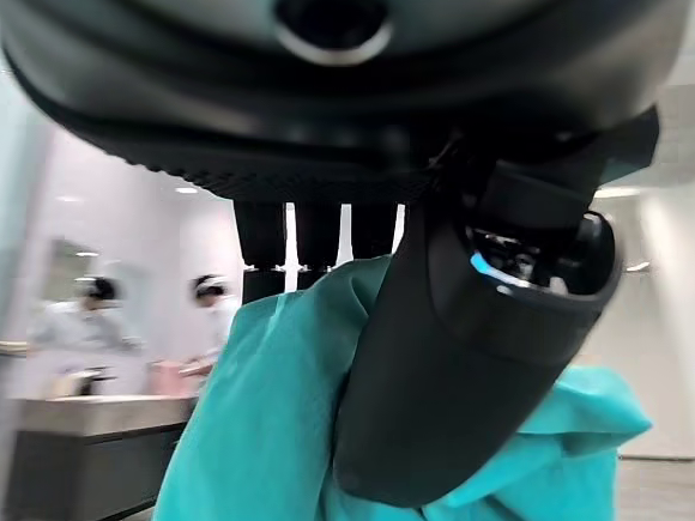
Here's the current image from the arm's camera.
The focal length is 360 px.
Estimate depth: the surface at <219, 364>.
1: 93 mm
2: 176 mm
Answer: 1: 93 mm
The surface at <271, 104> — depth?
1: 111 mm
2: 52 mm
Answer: 2: 52 mm
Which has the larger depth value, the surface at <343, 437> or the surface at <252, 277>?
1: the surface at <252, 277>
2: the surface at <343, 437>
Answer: 1: the surface at <252, 277>
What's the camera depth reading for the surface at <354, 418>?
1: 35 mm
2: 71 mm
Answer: 2: 71 mm
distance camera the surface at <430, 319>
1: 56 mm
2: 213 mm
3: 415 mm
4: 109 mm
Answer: 1: 56 mm
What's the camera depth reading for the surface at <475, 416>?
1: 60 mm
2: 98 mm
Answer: 1: 60 mm
